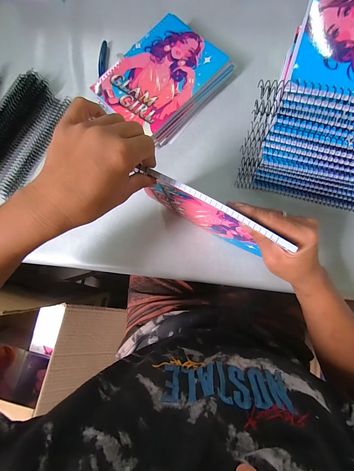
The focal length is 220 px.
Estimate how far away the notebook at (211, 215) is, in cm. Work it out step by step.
Edges: (143, 172), (296, 252)
True span ≈ 23.3 cm
Apparent span = √((296 − 143)² + (252 − 172)²) = 173 px
Distance = focal length × true span / apparent span = 220 × 23.3 / 173 = 29.6 cm
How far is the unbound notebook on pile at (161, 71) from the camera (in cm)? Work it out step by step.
Edges: (201, 36), (126, 118)
True span ≈ 19.1 cm
Apparent span = √((201 − 126)² + (118 − 36)²) = 111 px
Distance = focal length × true span / apparent span = 220 × 19.1 / 111 = 37.9 cm
